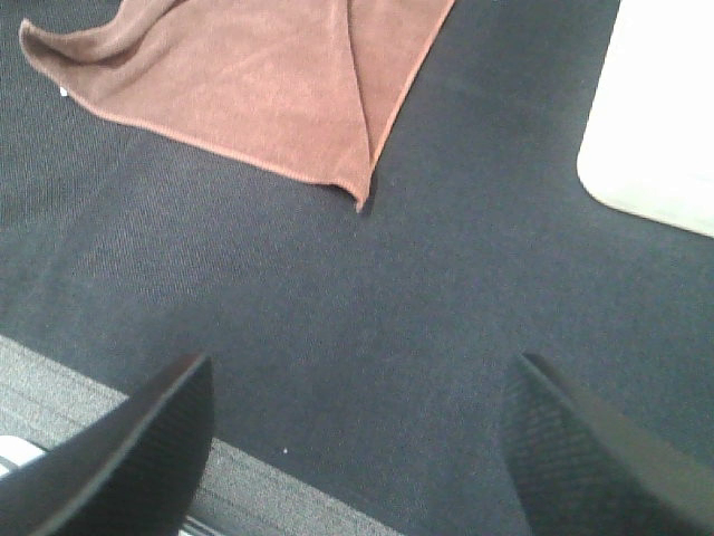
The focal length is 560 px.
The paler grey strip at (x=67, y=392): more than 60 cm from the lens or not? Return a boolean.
False

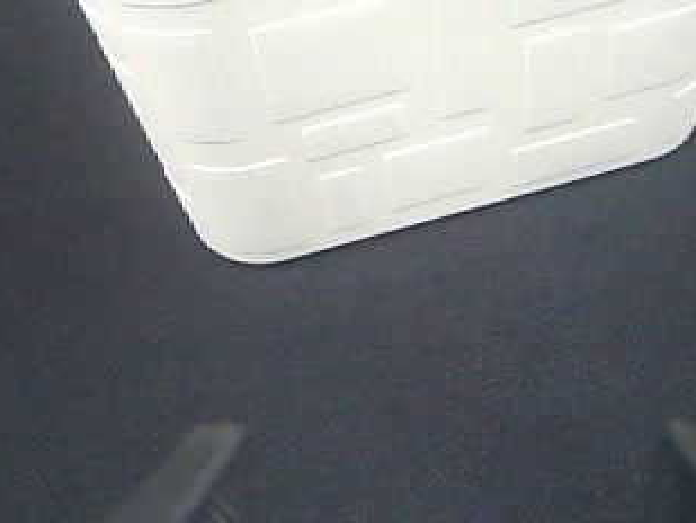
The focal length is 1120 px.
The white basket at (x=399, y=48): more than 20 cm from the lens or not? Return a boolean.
True

